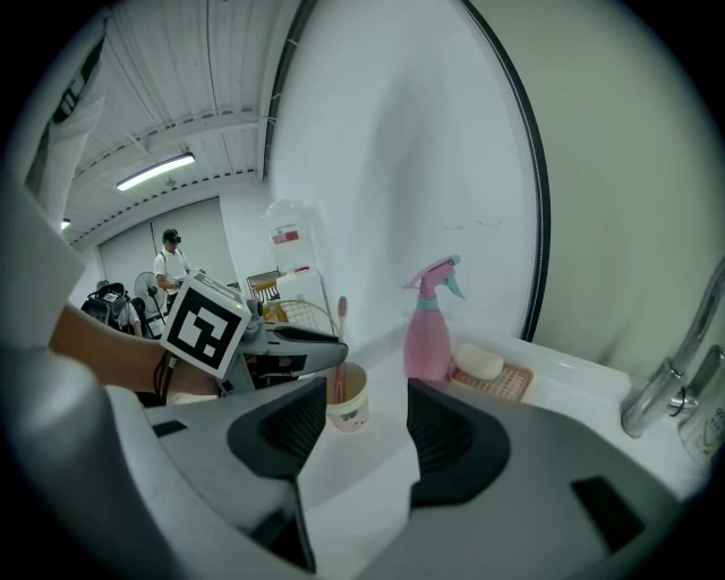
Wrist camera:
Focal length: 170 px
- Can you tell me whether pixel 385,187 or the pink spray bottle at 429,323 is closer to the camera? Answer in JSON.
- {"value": "pink spray bottle at 429,323"}
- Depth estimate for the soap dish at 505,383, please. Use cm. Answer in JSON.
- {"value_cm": 19.3}
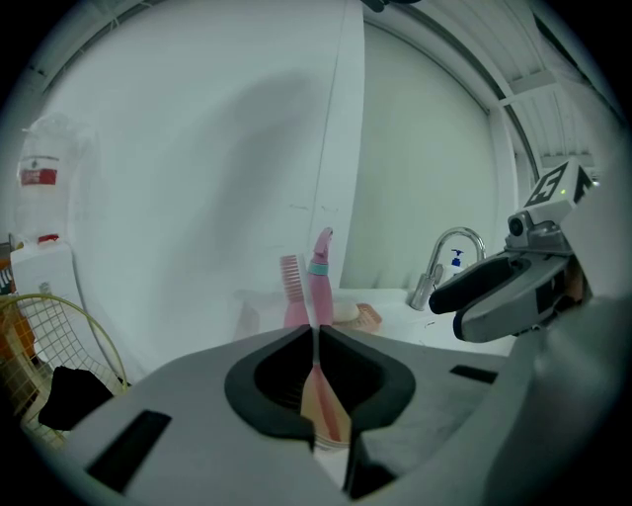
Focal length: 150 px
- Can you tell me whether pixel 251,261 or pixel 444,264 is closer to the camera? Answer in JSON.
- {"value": "pixel 251,261"}
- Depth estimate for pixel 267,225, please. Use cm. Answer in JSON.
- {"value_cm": 32.2}
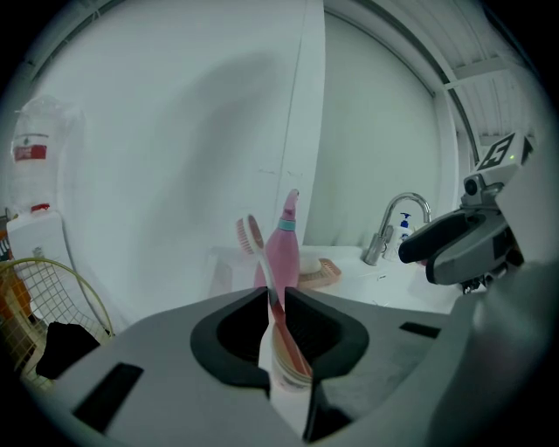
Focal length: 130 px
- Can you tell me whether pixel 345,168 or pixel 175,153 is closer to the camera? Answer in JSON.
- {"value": "pixel 175,153"}
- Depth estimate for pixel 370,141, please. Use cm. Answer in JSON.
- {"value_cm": 52.1}
